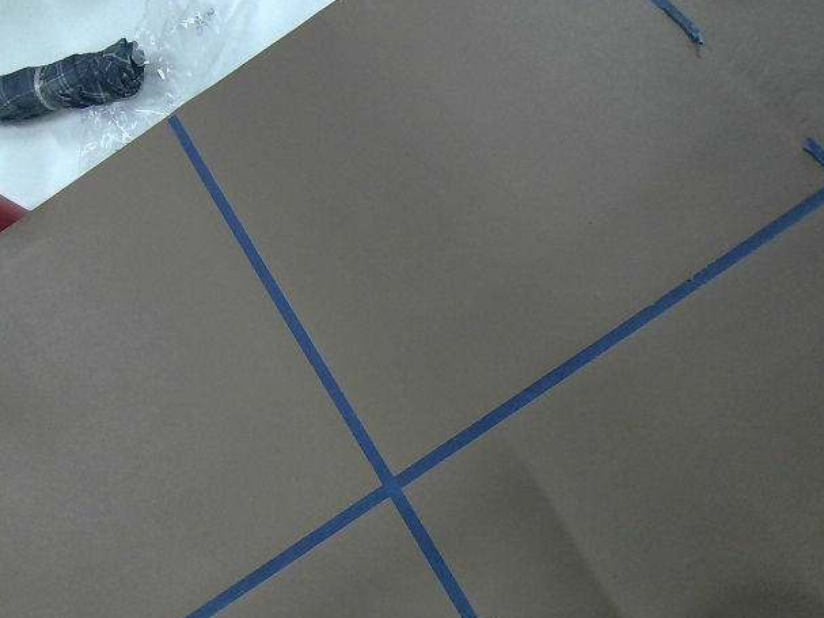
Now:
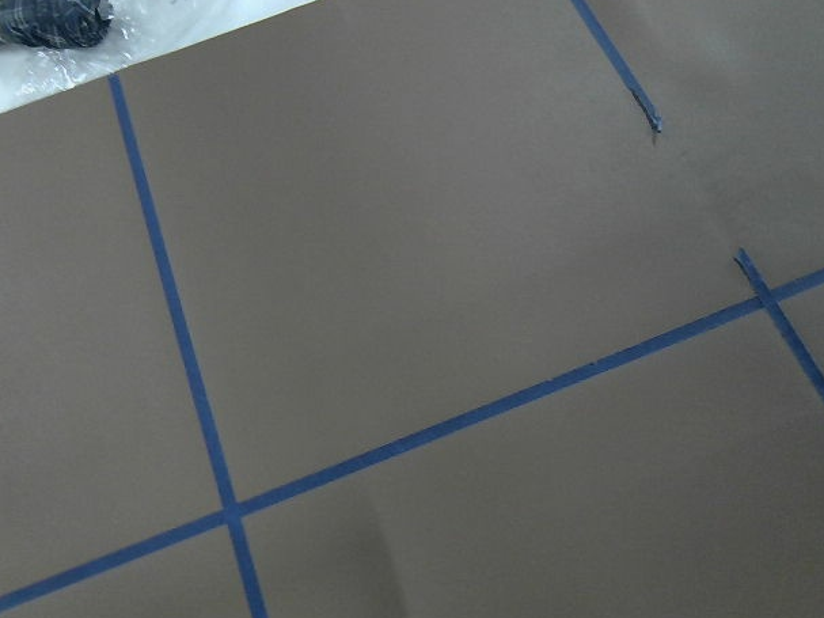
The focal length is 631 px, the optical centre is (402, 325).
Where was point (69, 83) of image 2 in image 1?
[125, 134]
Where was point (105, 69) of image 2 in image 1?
[155, 113]
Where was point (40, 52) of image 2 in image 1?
[90, 111]
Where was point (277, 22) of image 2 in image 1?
[309, 29]
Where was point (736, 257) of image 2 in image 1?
[805, 147]
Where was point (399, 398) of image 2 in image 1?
[516, 352]
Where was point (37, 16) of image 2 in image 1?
[80, 78]
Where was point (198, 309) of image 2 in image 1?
[311, 313]
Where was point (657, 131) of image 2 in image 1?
[699, 43]
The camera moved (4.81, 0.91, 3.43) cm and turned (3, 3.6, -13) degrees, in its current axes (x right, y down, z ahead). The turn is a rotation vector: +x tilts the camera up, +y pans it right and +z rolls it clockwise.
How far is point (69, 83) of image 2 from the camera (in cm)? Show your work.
Match in image 1: (125, 134)
Lens distortion: small
Without the rotation = (125, 134) rotated by (-3, -3.6, 13) degrees = (129, 102)
Parallax in x = 129 - 69 = 60 px
Pixels from centre = 129 - 402 = -273 px
Depth = (focal length * move right - pixels from centre * move ahead) / parallax = (631 * 4.81 - (-273) * 3.43) / 60 = (3035.11 - (-936.39)) / 60 = 3971.5 / 60 = 66.2 cm
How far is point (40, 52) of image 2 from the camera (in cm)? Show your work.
Match in image 1: (90, 111)
Lens distortion: small
Without the rotation = (90, 111) rotated by (-3, -3.6, 13) degrees = (100, 72)
Parallax in x = 100 - 40 = 60 px
Pixels from centre = 100 - 402 = -302 px
Depth = (focal length * move right - pixels from centre * move ahead) / parallax = (631 * 4.81 - (-302) * 3.43) / 60 = (3035.11 - (-1035.86)) / 60 = 4070.97 / 60 = 67.8 cm
